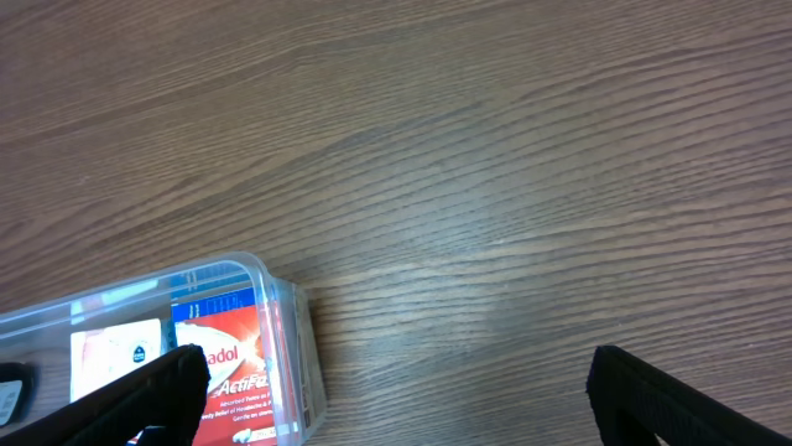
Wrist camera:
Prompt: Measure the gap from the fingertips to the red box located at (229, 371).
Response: 19.9 centimetres.

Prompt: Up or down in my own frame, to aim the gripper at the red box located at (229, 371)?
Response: Down.

